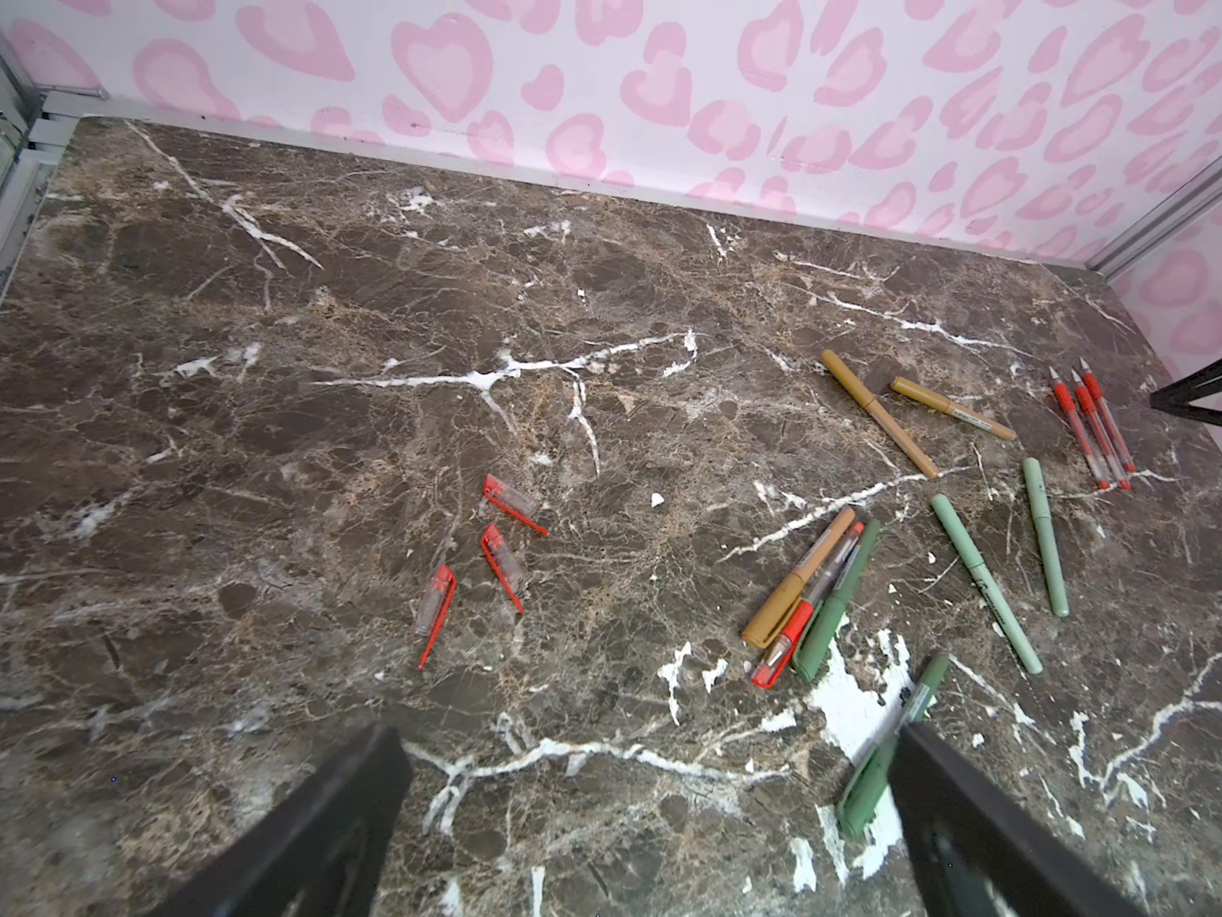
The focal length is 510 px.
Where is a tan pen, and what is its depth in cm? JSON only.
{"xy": [842, 374], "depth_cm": 45.6}
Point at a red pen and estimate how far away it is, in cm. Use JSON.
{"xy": [1061, 390], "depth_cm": 55.5}
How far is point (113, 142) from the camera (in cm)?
34.9
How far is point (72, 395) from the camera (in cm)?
27.7
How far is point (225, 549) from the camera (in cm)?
26.8
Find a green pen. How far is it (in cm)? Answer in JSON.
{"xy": [863, 794], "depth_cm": 30.1}
